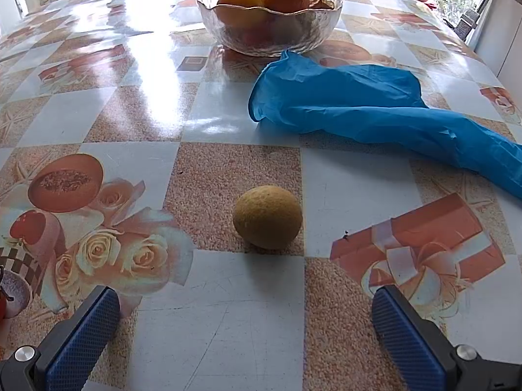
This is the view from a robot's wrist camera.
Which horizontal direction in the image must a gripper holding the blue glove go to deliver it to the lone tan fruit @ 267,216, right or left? left
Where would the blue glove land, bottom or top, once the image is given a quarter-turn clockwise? bottom
